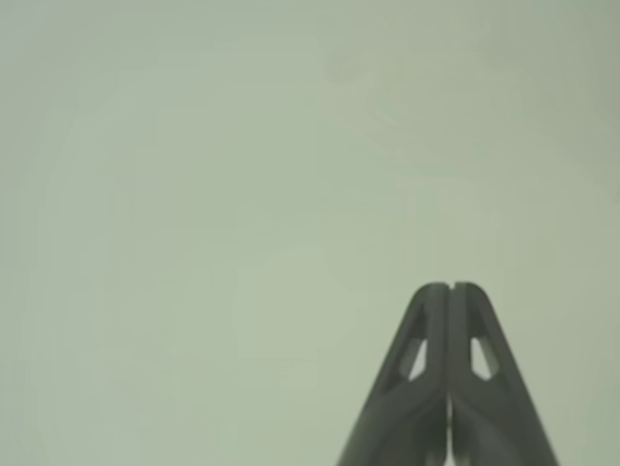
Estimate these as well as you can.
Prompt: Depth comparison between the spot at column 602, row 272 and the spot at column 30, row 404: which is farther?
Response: the spot at column 30, row 404

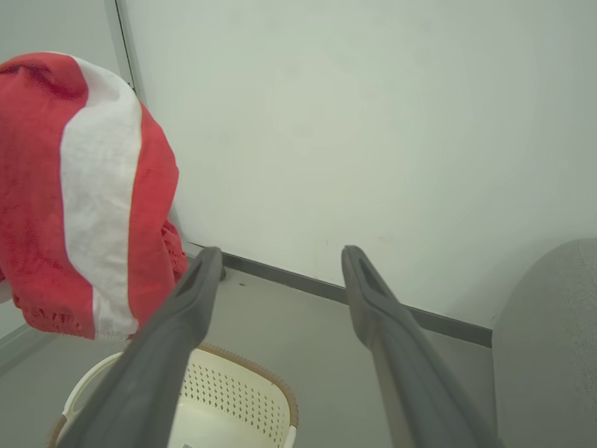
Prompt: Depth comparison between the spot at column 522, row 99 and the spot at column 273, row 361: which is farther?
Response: the spot at column 273, row 361

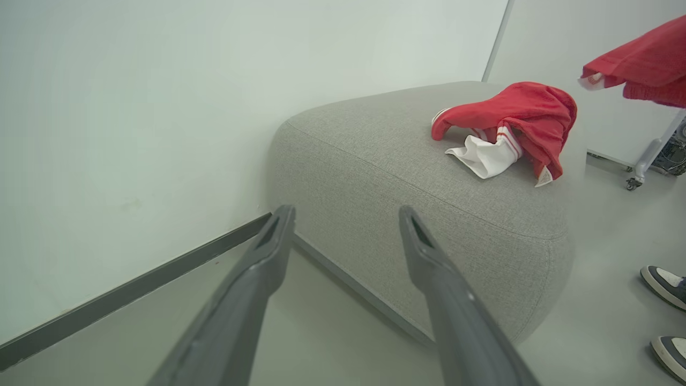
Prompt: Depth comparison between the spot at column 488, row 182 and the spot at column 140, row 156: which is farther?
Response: the spot at column 140, row 156

